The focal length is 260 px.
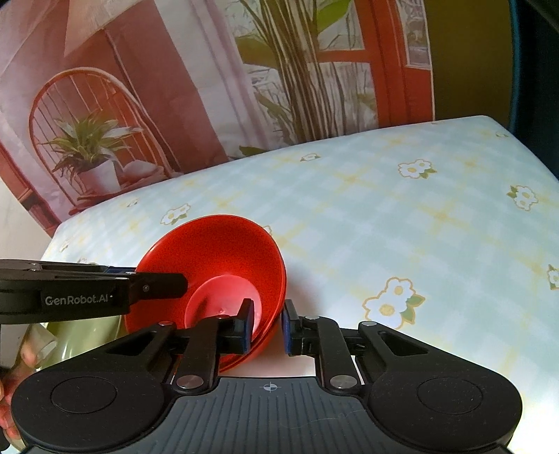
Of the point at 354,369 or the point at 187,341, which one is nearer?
the point at 354,369

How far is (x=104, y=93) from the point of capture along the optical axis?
375mm

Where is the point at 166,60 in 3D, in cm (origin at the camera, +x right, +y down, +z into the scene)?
(-17.1, -30.9, 33.7)

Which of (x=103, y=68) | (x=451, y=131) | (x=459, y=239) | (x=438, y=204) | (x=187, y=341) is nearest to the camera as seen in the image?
(x=187, y=341)

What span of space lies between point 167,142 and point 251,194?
28.0 cm

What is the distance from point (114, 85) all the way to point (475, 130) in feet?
2.069

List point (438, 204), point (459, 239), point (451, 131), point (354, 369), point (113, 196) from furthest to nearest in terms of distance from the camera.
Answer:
point (113, 196) > point (451, 131) > point (438, 204) > point (459, 239) > point (354, 369)

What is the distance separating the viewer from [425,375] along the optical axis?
0.171 feet

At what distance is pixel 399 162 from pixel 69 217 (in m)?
0.916

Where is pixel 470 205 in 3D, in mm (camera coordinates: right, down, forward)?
(203, -38, 202)

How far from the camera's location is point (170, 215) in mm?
352

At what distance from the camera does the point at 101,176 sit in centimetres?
53.9

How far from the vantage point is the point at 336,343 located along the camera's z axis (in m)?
0.075

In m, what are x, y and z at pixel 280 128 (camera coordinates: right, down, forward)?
(0.022, -0.204, 0.432)

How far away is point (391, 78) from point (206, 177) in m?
0.341

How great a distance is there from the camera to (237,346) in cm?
9.2

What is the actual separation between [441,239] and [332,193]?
0.422 feet

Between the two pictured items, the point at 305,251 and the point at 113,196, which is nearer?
the point at 305,251

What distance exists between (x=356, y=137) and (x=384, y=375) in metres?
0.366

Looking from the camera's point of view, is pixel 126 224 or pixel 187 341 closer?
pixel 187 341

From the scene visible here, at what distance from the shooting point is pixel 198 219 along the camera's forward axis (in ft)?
0.594

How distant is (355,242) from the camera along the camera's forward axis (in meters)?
0.223

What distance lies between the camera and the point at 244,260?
0.618 feet
